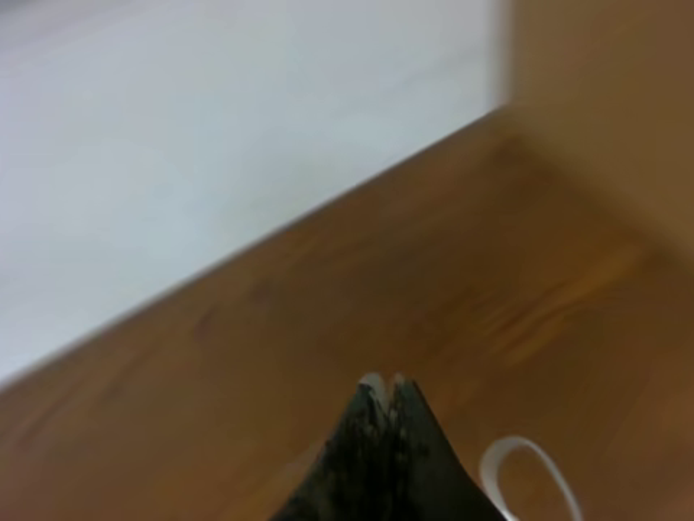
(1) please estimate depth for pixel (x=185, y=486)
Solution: 0.520 m.
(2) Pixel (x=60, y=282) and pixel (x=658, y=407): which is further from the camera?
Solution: Pixel (x=60, y=282).
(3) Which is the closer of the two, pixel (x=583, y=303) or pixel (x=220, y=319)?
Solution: Pixel (x=583, y=303).
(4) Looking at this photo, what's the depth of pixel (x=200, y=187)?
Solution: 0.594 m.
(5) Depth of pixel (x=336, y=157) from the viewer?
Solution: 0.669 m.
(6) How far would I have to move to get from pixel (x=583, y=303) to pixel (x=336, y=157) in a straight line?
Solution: 0.379 m.
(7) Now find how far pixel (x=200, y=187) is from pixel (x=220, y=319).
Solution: 0.175 m.
